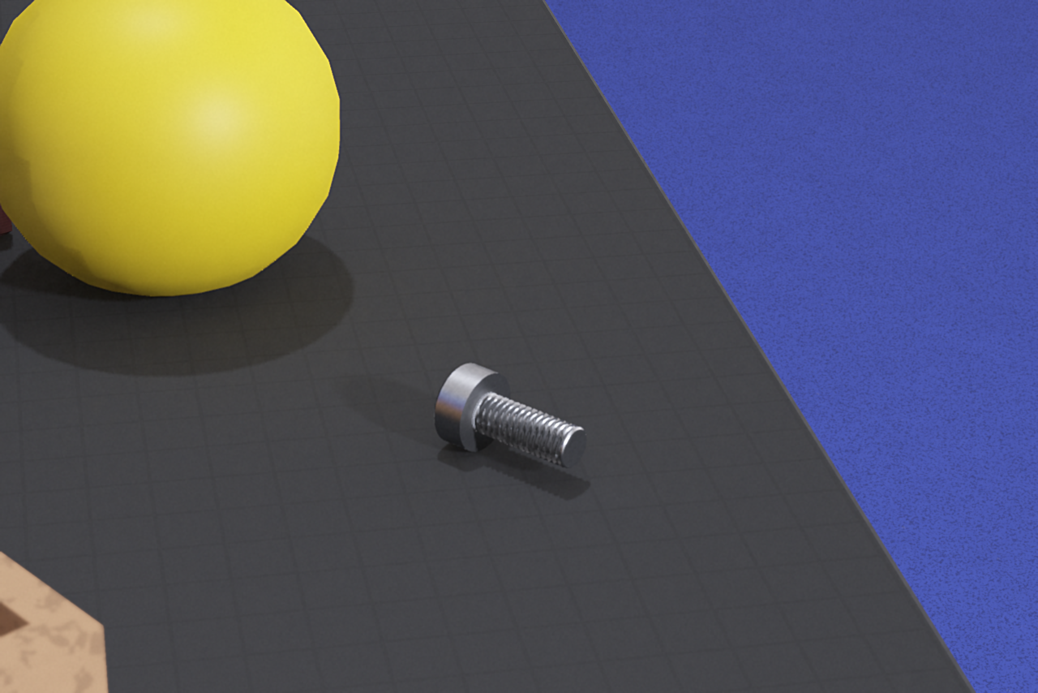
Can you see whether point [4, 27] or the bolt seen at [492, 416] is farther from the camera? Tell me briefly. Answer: It's point [4, 27].
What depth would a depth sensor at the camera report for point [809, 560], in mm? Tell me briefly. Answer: Estimated at 413 millimeters.
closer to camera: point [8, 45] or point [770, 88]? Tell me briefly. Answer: Point [8, 45].
